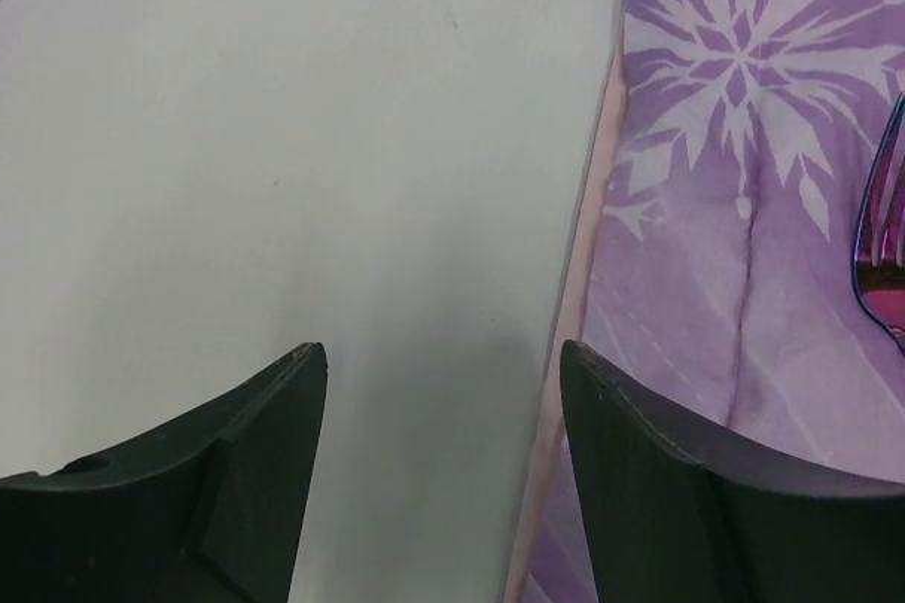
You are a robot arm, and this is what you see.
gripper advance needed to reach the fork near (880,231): 0.04 metres
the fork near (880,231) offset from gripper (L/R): 0.13 metres right
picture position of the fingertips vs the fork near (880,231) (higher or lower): lower
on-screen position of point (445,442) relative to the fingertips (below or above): below
